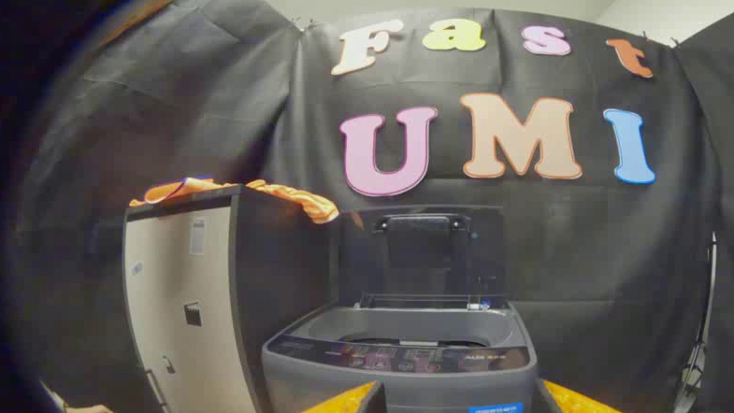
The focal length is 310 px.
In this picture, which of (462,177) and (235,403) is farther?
(462,177)

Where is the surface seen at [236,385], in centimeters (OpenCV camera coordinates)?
(-22.6, 27.9, 36.0)

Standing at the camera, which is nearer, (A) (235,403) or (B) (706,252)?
(A) (235,403)

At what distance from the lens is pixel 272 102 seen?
1009 millimetres

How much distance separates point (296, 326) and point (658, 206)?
3.224 ft

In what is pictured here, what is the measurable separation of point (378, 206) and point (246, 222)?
51.1cm

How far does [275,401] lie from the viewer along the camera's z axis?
13.70 inches

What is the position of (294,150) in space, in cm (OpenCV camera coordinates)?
(-25.5, -22.0, 101.5)

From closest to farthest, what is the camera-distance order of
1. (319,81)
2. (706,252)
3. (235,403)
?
(235,403) < (706,252) < (319,81)

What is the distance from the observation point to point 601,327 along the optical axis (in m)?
0.58

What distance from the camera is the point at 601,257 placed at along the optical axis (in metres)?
0.62

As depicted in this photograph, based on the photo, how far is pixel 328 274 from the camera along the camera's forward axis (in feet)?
2.20

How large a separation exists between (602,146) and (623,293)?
19.64 inches

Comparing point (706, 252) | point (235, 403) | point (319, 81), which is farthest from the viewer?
point (319, 81)

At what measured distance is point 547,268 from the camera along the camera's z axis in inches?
26.33

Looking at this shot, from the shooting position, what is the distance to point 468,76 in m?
0.86

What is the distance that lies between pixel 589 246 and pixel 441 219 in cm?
44.0

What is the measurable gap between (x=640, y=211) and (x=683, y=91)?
69.1 cm

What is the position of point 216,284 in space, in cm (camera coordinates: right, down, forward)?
(-21.9, 10.6, 38.2)

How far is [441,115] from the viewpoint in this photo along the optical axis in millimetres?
838

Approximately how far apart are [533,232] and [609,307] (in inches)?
13.20

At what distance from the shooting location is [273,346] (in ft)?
1.26
